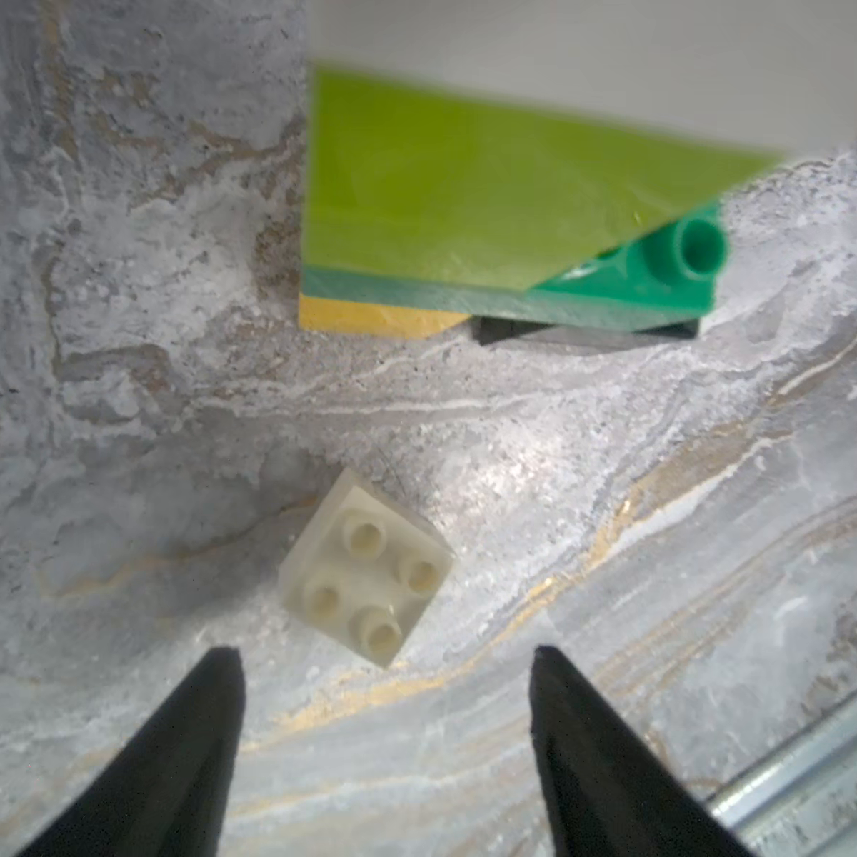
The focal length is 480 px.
How does the arm need to move the fingertips, in the gripper frame, to reach the white lego brick located at x=366, y=566?
Left: 0.2 inches, up: 0.3 inches and forward: 0.9 inches.
